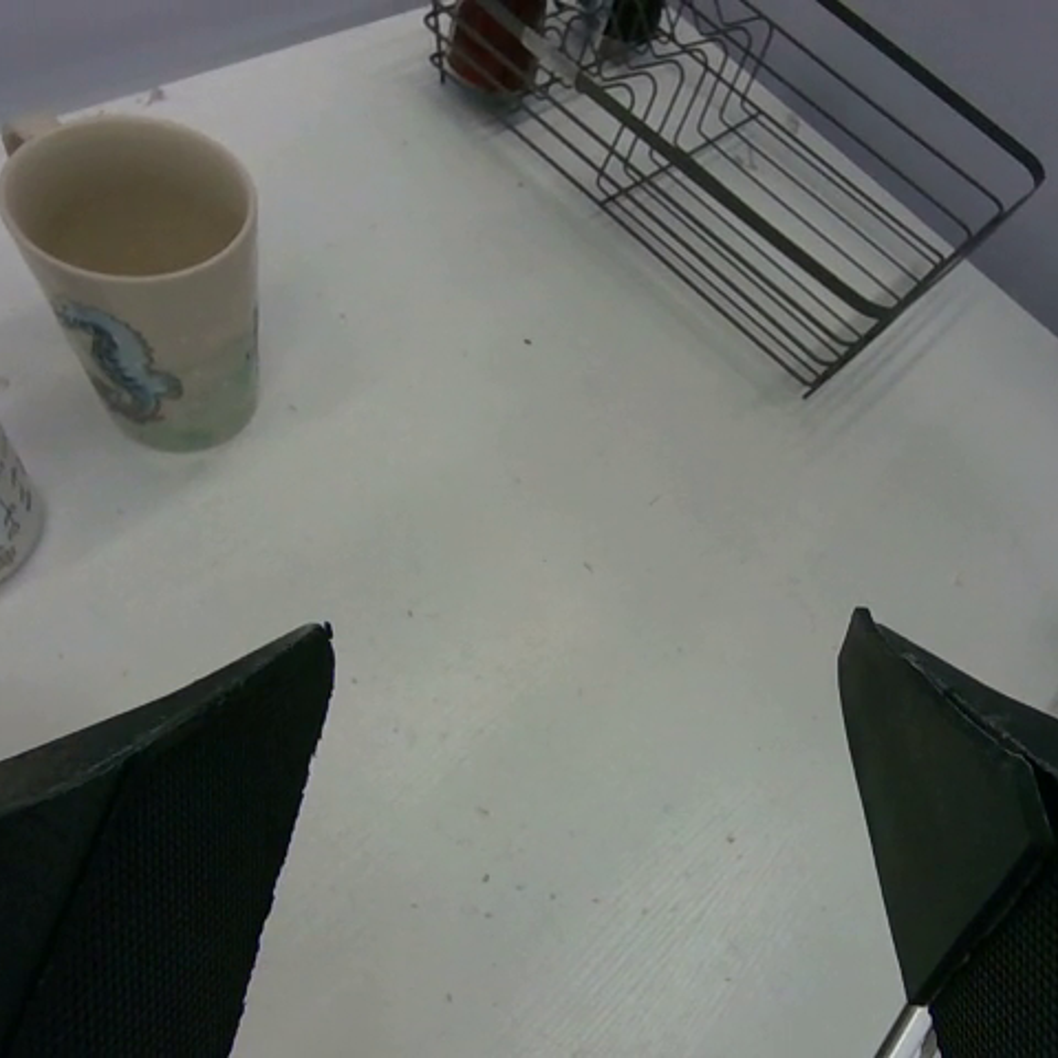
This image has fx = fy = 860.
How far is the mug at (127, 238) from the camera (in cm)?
39.5
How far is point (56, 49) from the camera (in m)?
0.530
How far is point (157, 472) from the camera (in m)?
0.433
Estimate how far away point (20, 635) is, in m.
0.381
